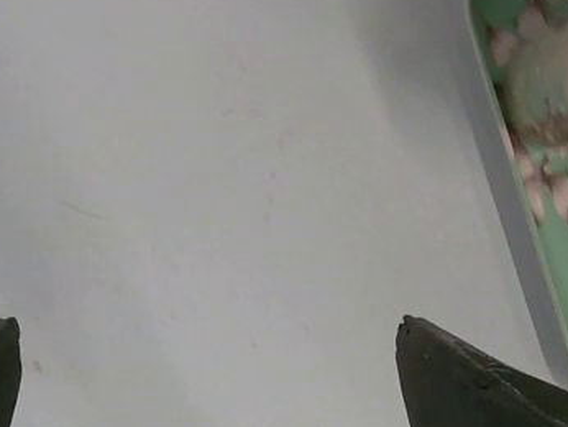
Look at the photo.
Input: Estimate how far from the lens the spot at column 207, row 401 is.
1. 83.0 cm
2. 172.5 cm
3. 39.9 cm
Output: 3. 39.9 cm
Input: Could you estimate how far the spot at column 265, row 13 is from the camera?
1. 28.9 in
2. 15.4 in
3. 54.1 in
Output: 2. 15.4 in
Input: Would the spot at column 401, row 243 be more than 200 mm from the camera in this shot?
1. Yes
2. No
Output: 1. Yes
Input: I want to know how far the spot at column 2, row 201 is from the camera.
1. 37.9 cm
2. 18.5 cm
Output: 1. 37.9 cm
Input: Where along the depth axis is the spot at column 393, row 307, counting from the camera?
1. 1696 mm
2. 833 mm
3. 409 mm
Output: 3. 409 mm
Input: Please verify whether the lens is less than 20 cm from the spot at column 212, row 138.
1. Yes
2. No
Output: 2. No
